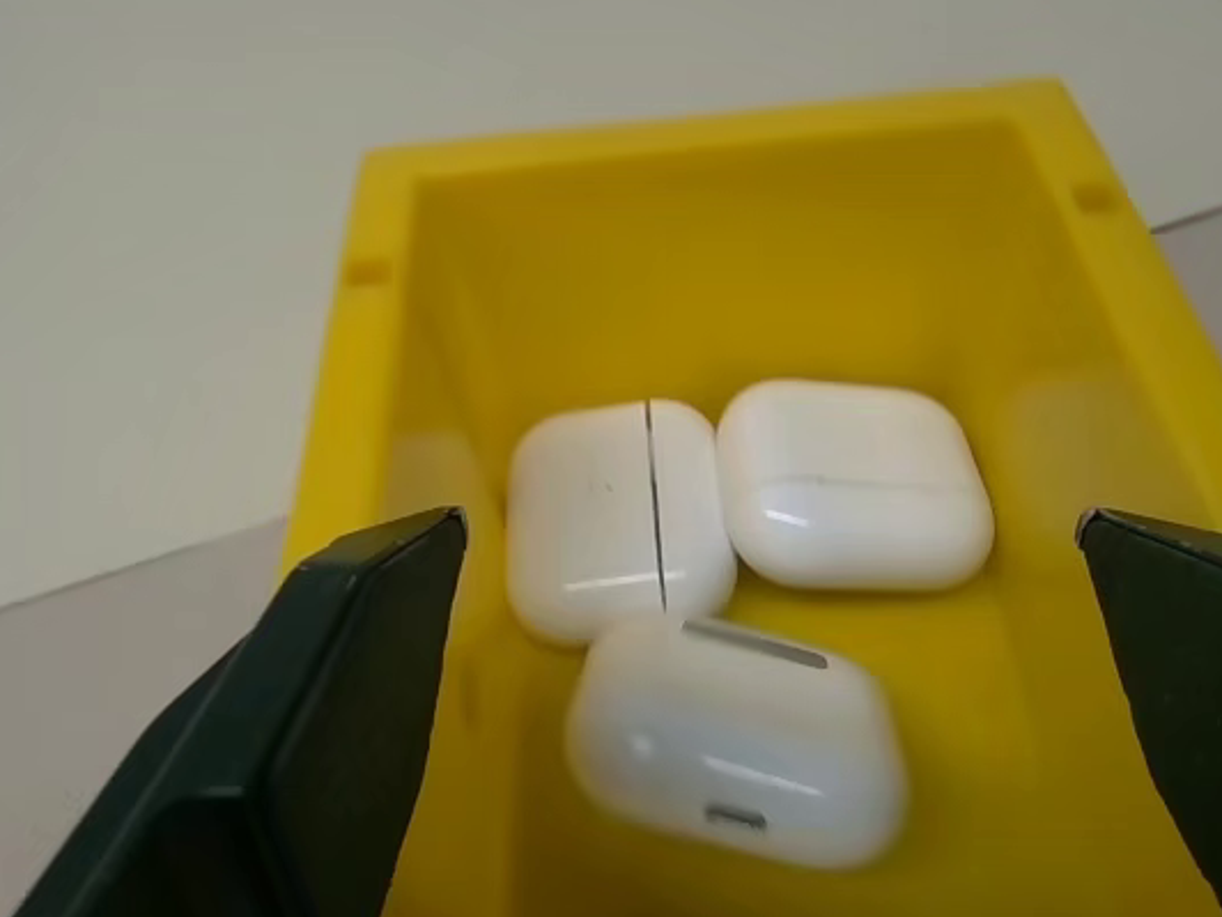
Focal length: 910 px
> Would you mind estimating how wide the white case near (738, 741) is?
1.3 in, roughly.
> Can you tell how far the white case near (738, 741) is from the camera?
It's about 5.3 in away.
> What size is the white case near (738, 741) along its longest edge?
2.1 in or so.
